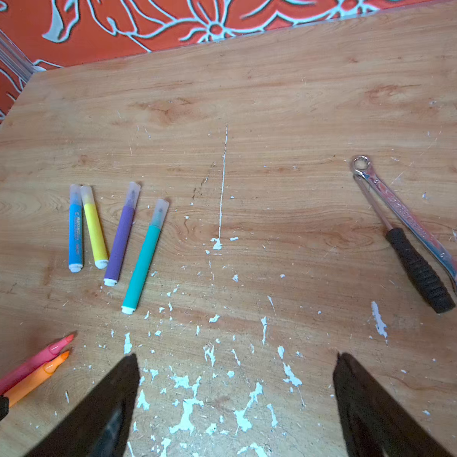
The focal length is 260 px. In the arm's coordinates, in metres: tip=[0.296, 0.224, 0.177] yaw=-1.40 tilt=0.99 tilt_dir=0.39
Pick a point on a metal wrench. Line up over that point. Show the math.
Metal wrench: at (409, 221)
Where the gripper would land: (288, 365)
Gap right in the picture ~ 0.129 m
Gap up in the picture ~ 0.116 m
Picture right, in the arm's axes = (cos(yaw), sin(yaw)) = (cos(-1.40), sin(-1.40)) = (0.170, -0.985)
Picture up, in the arm's axes = (-sin(yaw), cos(yaw)) = (0.985, 0.170)
Move = gap right * picture right + gap up * picture up = 0.129 * (0.170, -0.985) + 0.116 * (0.985, 0.170) = (0.136, -0.107) m
New position = tip + move = (0.296, 0.224) + (0.136, -0.107) = (0.432, 0.117) m
Length of the move = sqrt(0.136**2 + (-0.107)**2) = 0.173 m
Already lined up (within 0.02 m)? 0.173 >= 0.02, so no
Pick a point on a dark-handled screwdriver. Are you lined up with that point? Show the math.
Dark-handled screwdriver: at (419, 273)
Where the gripper would land: (288, 365)
Gap right in the picture ~ 0.118 m
Gap up in the picture ~ 0.065 m
Picture right, in the arm's axes = (cos(yaw), sin(yaw)) = (cos(-1.40), sin(-1.40)) = (0.170, -0.985)
Picture up, in the arm's axes = (-sin(yaw), cos(yaw)) = (0.985, 0.170)
Move = gap right * picture right + gap up * picture up = 0.118 * (0.170, -0.985) + 0.065 * (0.985, 0.170) = (0.084, -0.105) m
New position = tip + move = (0.296, 0.224) + (0.084, -0.105) = (0.380, 0.119) m
Length of the move = sqrt(0.084**2 + (-0.105)**2) = 0.134 m
Lined up (within 0.02 m)? 0.134 >= 0.02, so no
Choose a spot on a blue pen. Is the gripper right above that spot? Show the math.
Blue pen: at (74, 233)
Where the gripper would land: (288, 365)
Gap right in the picture ~ -0.273 m
Gap up in the picture ~ 0.152 m
Picture right, in the arm's axes = (cos(yaw), sin(yaw)) = (cos(-1.40), sin(-1.40)) = (0.170, -0.985)
Picture up, in the arm's axes = (-sin(yaw), cos(yaw)) = (0.985, 0.170)
Move = gap right * picture right + gap up * picture up = -0.273 * (0.170, -0.985) + 0.152 * (0.985, 0.170) = (0.103, 0.295) m
New position = tip + move = (0.296, 0.224) + (0.103, 0.295) = (0.399, 0.519) m
Length of the move = sqrt(0.103**2 + 0.295**2) = 0.312 m
Lined up (within 0.02 m)? 0.312 >= 0.02, so no
